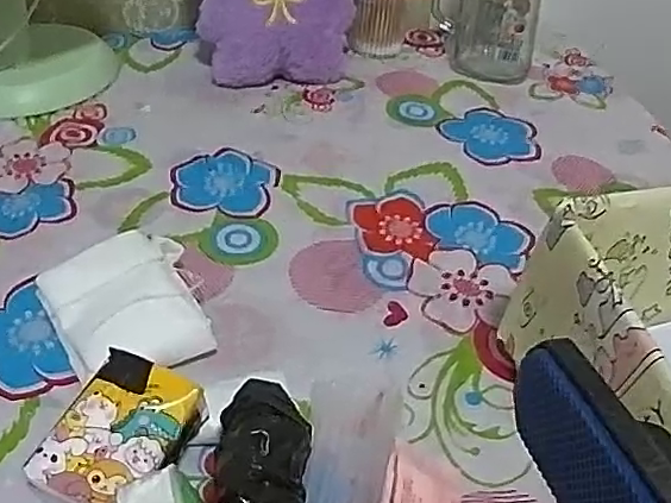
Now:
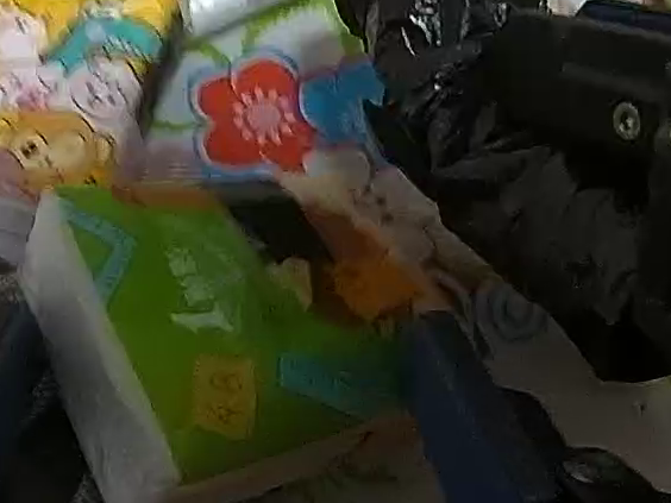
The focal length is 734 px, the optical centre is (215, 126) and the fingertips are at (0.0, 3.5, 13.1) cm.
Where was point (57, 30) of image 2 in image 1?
[123, 413]
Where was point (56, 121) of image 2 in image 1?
[113, 467]
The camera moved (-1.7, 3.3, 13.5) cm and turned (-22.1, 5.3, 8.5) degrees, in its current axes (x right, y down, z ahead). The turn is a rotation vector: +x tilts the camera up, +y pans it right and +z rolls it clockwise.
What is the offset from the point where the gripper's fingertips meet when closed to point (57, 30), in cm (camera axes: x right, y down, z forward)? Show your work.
In image 1: (123, 413)
Lens distortion: too large to triangulate
Depth ≈ 17.4 cm
Right of the camera = (x − centre x) × depth ÷ focal length = (57 − 215) × 17.4 ÷ 734 = -3.7 cm
Down from the camera = (y − centre y) × depth ÷ focal length = (30 − 126) × 17.4 ÷ 734 = -2.3 cm
From the fingertips = (right, down, depth) − fingertips = (-3.7, -2.3, 17.4) − (0.0, 3.5, 13.1) = (-3.7, -5.8, 4.3) cm
Is that point where the fingertips would close? no
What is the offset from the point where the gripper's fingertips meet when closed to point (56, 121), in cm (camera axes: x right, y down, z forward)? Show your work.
In image 1: (113, 467)
Lens distortion: too large to triangulate
Depth ≈ 16.2 cm
Right of the camera = (x − centre x) × depth ÷ focal length = (56 − 215) × 16.2 ÷ 734 = -3.5 cm
Down from the camera = (y − centre y) × depth ÷ focal length = (121 − 126) × 16.2 ÷ 734 = -0.1 cm
From the fingertips = (right, down, depth) − fingertips = (-3.5, -0.1, 16.2) − (0.0, 3.5, 13.1) = (-3.5, -3.6, 3.1) cm
Is that point where the fingertips would close? no
